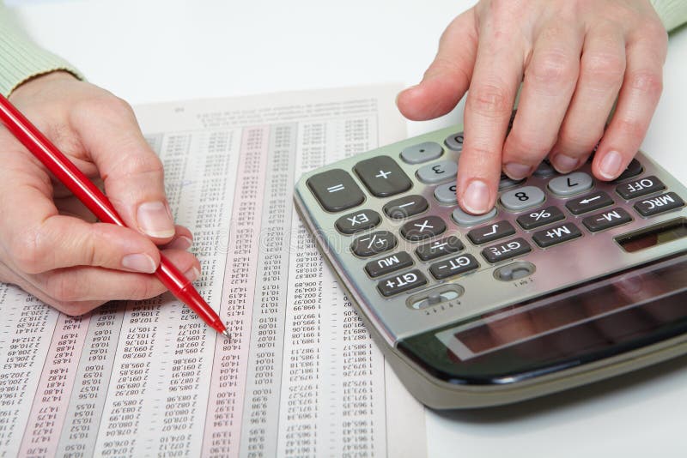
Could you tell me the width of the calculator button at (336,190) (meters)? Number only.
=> 0.015
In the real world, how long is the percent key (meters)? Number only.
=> 0.015
